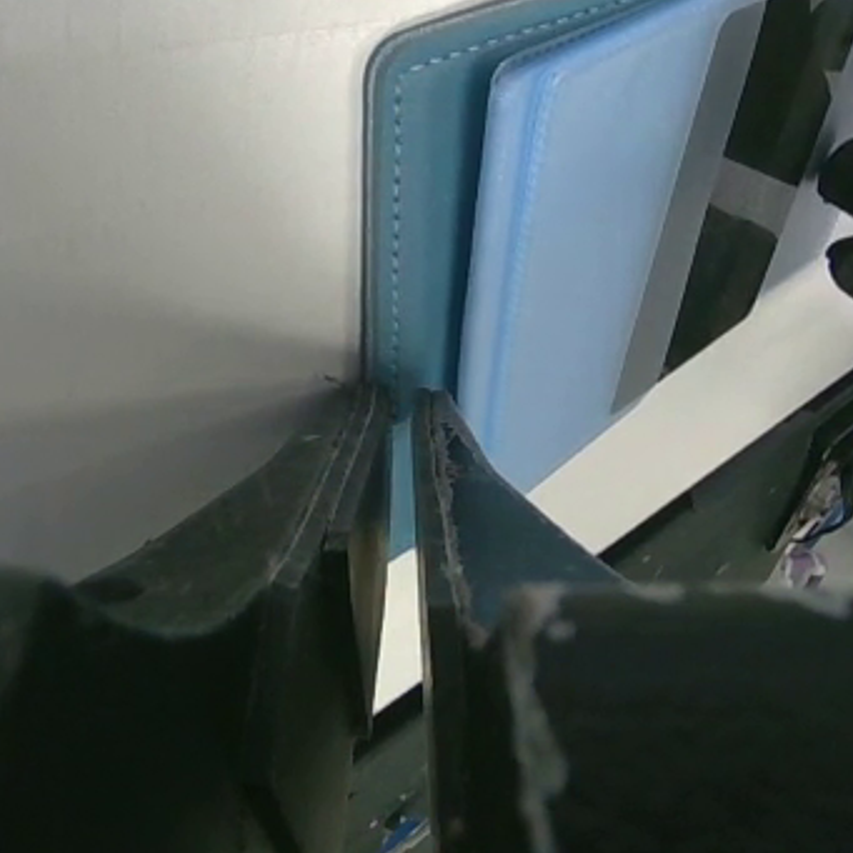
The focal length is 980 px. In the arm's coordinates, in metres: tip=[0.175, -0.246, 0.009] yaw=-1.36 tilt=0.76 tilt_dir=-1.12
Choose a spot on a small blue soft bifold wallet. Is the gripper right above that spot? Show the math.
Small blue soft bifold wallet: pixel (601, 143)
Where the gripper would land: (380, 385)
Error right in the image ≈ 0.034 m
Error up in the image ≈ 0.034 m
Image right, in the arm's axes = (cos(yaw), sin(yaw)) = (cos(-1.36), sin(-1.36)) = (0.209, -0.978)
Image up, in the arm's axes = (-sin(yaw), cos(yaw)) = (0.978, 0.209)
Move = error right * image right + error up * image up = 0.034 * (0.209, -0.978) + 0.034 * (0.978, 0.209) = (0.040, -0.026) m
New position = tip + move = (0.175, -0.246) + (0.040, -0.026) = (0.215, -0.272) m
Distance to move = sqrt(0.040^2 + (-0.026)^2) = 0.048 m
Lined up (within 0.02 m)? 0.048 >= 0.02, so no
